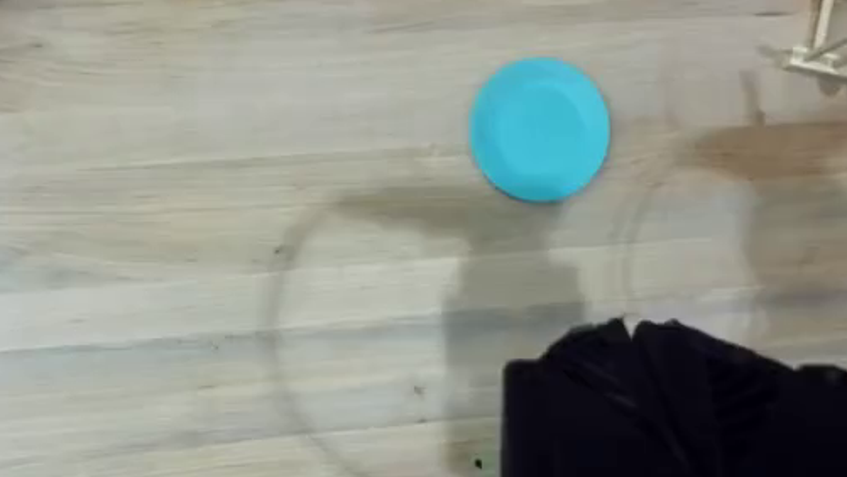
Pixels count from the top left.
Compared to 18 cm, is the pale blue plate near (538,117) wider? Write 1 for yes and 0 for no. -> 0
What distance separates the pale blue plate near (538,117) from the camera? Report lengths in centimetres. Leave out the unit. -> 50.6
